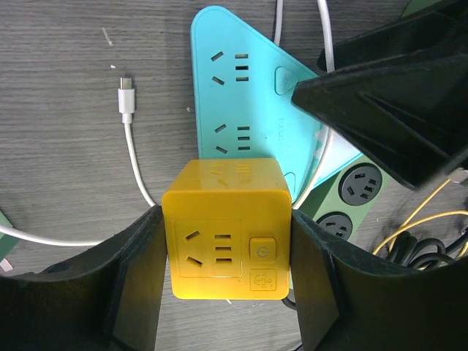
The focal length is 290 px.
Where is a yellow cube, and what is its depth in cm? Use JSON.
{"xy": [227, 208], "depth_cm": 12.9}
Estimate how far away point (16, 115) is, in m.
0.187
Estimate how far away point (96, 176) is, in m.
0.213
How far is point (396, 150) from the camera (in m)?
0.143
